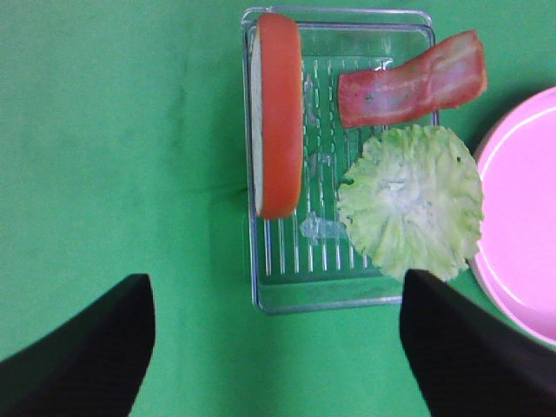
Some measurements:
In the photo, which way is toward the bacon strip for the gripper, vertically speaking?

up

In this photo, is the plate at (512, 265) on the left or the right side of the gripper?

right

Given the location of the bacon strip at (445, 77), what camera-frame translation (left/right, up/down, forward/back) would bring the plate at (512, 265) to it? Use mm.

78 left, 136 up and 61 back

